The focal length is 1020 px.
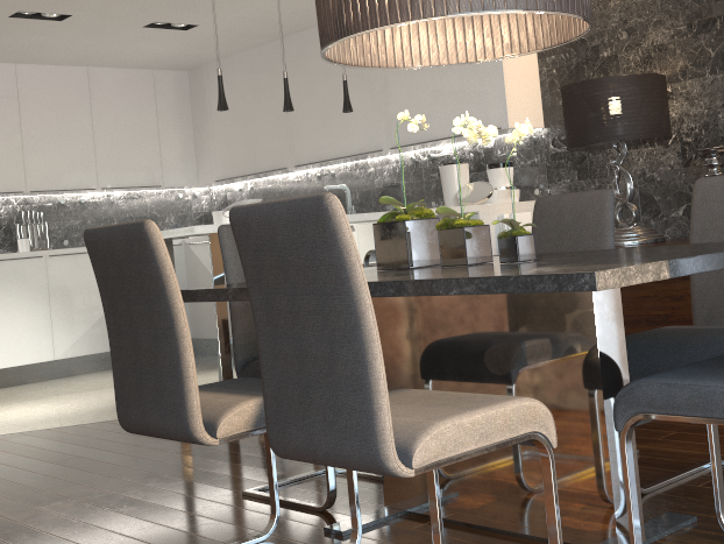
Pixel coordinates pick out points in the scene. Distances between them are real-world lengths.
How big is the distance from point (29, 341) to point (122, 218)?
159 cm

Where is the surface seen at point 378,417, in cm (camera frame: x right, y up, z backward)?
(3, -28, -200)

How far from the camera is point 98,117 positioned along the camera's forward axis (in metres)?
8.55

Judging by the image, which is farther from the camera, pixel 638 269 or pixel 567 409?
pixel 567 409

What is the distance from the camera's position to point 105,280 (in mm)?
2724

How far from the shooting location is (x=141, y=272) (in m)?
2.57

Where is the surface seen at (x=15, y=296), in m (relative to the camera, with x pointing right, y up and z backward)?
(-2.61, -0.18, -7.80)

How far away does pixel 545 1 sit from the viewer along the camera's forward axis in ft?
8.65

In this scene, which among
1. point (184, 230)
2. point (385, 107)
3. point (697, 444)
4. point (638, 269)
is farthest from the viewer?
point (385, 107)

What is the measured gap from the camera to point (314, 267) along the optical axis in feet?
6.71

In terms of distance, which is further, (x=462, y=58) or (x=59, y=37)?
(x=59, y=37)

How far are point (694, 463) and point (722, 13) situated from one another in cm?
307

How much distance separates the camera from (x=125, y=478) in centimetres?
419

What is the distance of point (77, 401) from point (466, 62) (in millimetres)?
4202

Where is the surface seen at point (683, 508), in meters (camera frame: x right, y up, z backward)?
(0.93, -0.68, -3.00)

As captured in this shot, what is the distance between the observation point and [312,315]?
209 centimetres

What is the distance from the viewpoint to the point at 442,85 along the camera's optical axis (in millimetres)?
6775

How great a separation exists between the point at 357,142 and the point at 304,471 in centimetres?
389

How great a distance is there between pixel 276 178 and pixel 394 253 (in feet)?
18.9

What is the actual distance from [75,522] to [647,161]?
13.0ft

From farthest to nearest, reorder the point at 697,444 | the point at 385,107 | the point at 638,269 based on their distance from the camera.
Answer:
the point at 385,107 > the point at 697,444 > the point at 638,269

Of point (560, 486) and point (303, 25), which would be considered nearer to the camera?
point (560, 486)

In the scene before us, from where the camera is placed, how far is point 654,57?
19.5 ft
